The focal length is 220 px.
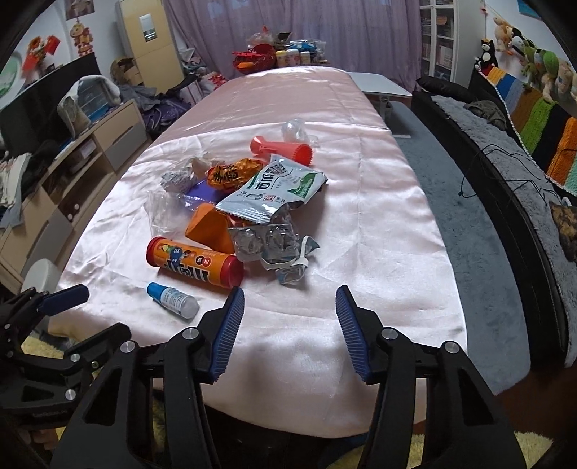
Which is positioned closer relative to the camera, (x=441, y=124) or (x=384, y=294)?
(x=384, y=294)

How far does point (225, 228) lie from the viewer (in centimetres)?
17.9

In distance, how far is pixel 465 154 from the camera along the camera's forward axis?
0.743 m

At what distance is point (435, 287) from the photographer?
152mm

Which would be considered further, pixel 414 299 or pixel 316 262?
pixel 316 262

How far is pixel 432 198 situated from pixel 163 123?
1892mm

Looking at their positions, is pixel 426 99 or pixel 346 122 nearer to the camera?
pixel 346 122

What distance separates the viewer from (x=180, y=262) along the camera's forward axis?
0.574ft

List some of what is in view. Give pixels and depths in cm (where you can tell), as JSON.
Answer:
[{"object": "grey-green snack packet", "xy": [275, 193], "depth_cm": 16.8}, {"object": "black sofa", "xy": [504, 187]}, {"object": "blue cap", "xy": [156, 291], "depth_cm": 17.0}]

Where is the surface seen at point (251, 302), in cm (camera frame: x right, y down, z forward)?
(-2.9, 5.1, 17.0)

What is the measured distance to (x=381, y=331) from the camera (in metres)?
0.074

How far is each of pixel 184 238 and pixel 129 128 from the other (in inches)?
66.11

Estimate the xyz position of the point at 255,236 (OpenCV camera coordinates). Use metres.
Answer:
(-0.023, -0.001, 0.160)

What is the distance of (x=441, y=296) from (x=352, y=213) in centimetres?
11.7

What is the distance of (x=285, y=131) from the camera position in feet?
0.955

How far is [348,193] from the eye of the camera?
23.3 cm

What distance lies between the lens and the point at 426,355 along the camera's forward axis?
6.3cm

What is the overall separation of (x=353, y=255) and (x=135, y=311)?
0.214 m
